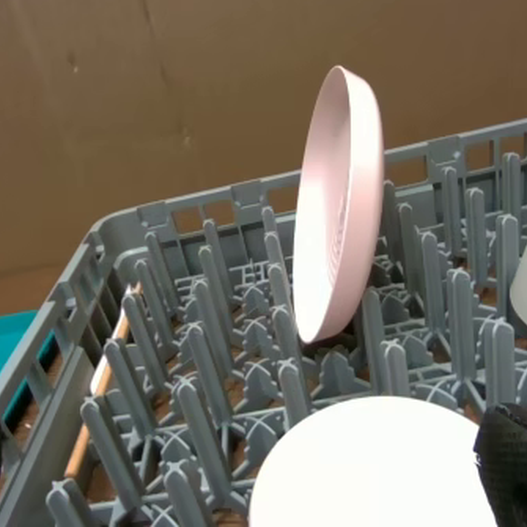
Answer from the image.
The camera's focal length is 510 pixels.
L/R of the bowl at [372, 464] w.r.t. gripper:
right
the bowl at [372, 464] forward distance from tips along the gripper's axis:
66 mm
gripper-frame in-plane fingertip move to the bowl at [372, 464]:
49 mm to the right; 82 mm down
